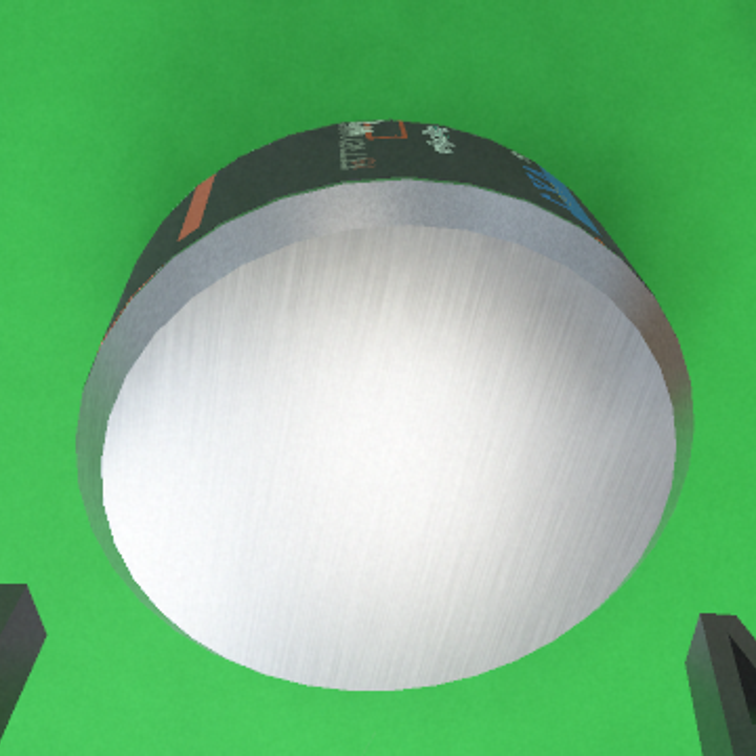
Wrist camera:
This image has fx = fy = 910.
distance, fingertips to the can: 1.1 in
depth to the spot at pixel x=616, y=534: 5.2 in
the spot at pixel x=242, y=433 depth value: 4.5 in
side shift to align with the spot at pixel x=616, y=534: 1.3 in to the right
the spot at pixel x=242, y=433 side relative to gripper (left/right): Left
